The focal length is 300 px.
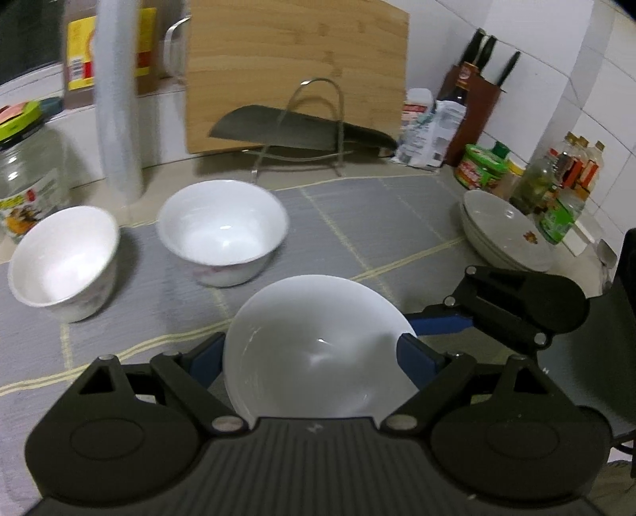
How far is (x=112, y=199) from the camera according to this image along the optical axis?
28.8 cm

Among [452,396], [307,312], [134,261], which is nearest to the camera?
[452,396]

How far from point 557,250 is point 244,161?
26.05 inches

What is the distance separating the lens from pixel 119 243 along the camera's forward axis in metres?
0.25

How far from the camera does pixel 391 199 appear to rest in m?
0.42

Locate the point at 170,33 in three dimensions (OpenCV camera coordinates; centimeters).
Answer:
(-15.4, -24.8, 21.3)

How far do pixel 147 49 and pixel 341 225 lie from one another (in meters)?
0.34

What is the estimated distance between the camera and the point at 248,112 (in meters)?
0.30

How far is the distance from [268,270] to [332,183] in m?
0.20

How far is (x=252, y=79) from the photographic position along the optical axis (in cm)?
28.8

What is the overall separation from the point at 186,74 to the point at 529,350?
0.37m

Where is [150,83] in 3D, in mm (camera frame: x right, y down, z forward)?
(-209, -232, 278)

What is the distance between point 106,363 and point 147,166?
364mm

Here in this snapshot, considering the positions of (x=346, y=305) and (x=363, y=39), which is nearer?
(x=346, y=305)

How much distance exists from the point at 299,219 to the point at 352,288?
179 millimetres

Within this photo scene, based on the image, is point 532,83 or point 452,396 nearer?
point 452,396

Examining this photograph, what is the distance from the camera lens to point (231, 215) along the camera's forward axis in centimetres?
28.0

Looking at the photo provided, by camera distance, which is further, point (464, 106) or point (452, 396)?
point (464, 106)

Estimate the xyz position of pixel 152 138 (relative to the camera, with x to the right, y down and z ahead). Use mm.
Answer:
(-219, -172, 328)

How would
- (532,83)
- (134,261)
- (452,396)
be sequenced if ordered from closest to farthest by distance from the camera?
(452,396) → (134,261) → (532,83)

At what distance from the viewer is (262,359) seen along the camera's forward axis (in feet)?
0.51

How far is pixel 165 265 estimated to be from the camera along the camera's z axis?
0.25m

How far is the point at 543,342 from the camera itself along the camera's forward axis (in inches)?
4.46
